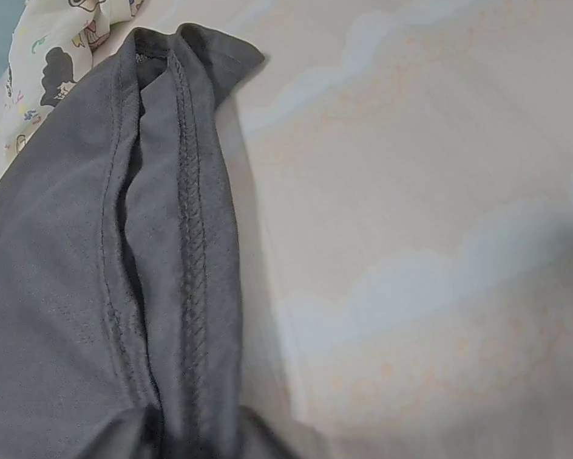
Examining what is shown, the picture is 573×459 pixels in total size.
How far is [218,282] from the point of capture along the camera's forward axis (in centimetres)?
10.8

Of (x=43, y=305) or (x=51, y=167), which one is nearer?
(x=43, y=305)

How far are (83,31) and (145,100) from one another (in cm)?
13.0

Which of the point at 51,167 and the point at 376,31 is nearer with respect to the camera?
the point at 376,31

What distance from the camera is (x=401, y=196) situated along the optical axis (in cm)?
8.2

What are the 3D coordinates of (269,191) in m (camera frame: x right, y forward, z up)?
(-0.005, 0.101, 0.012)

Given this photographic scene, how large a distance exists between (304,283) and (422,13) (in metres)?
0.098

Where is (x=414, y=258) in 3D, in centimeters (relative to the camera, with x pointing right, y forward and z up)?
(3.0, 7.6, -0.6)

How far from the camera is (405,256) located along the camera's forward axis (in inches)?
3.03

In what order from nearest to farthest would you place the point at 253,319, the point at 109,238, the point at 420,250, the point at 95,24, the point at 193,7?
the point at 420,250 → the point at 253,319 → the point at 109,238 → the point at 193,7 → the point at 95,24

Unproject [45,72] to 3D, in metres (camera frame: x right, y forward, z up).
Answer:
(-0.172, 0.178, 0.126)

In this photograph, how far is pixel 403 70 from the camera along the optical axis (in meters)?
0.094

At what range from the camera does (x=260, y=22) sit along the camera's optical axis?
0.448 ft

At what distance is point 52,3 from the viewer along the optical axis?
0.175 metres

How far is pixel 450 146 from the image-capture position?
0.081m

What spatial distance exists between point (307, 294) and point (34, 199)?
20.4 cm

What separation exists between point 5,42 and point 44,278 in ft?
6.092

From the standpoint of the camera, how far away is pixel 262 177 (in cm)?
10.4

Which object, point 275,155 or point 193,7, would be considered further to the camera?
point 193,7

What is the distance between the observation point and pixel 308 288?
3.30 inches

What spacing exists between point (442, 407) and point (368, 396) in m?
0.017

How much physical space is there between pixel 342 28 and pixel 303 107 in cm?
3.8

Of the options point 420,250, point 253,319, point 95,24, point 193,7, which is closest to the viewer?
point 420,250
